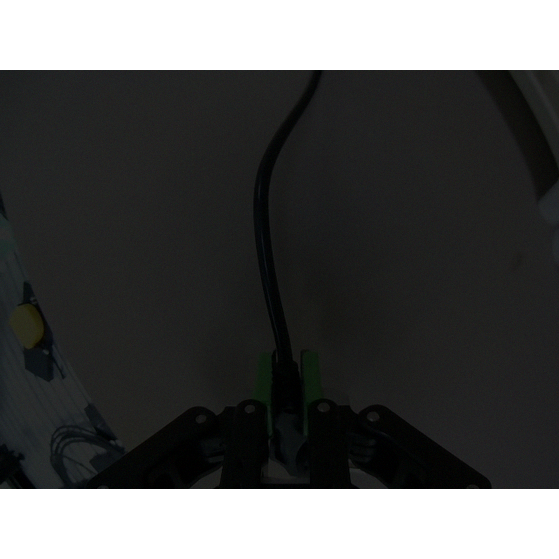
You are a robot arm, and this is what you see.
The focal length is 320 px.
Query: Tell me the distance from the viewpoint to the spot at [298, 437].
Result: About 12.7 centimetres
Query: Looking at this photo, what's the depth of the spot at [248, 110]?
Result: About 18.5 centimetres
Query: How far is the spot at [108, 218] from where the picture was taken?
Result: About 20.3 centimetres
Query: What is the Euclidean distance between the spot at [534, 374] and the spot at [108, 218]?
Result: About 36.1 centimetres
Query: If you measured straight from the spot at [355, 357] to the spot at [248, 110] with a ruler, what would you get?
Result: About 18.0 centimetres
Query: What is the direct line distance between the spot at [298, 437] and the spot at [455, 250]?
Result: About 15.5 centimetres
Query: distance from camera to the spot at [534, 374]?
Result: About 19.7 centimetres
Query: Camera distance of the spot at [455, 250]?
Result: About 18.9 centimetres
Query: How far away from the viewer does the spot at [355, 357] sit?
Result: About 20.5 centimetres
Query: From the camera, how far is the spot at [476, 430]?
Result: About 20.8 centimetres
